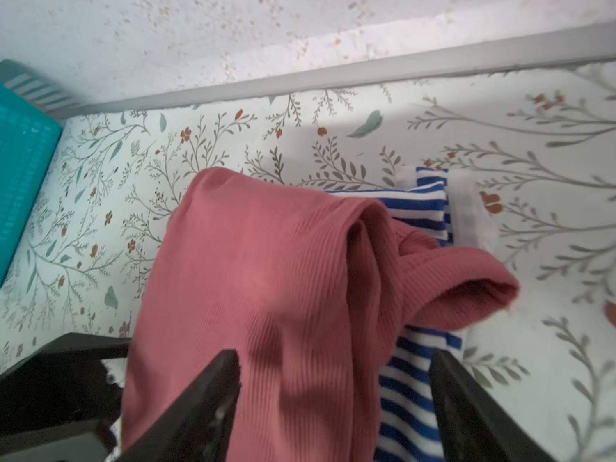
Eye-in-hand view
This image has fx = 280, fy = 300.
Is the gap between the fingertips and the striped cloth near (410, 440) smaller than 0.13 m? Answer yes or no.
Yes
